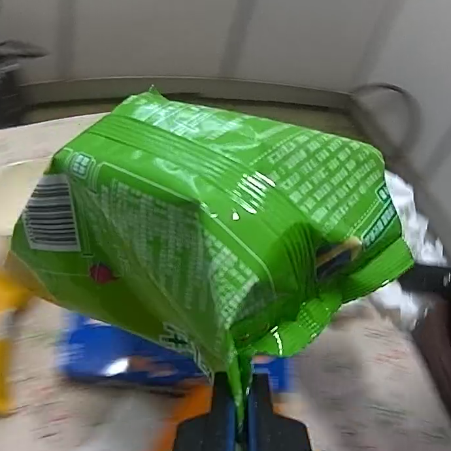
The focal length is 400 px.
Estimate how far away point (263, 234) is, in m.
0.102
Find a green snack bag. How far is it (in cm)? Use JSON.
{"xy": [219, 234], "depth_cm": 9.8}
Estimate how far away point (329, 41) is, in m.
0.900
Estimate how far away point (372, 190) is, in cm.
12.7
